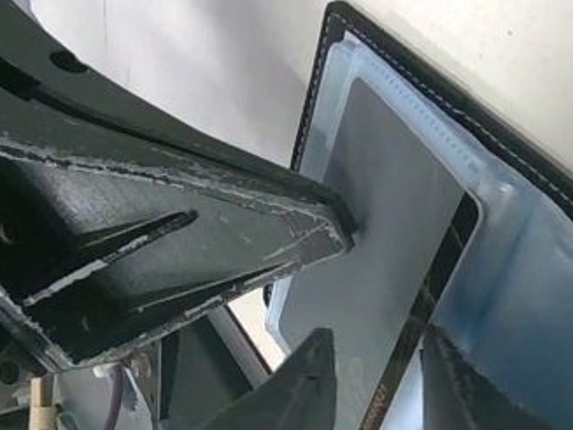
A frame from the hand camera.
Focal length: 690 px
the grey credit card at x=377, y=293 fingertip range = 17 mm
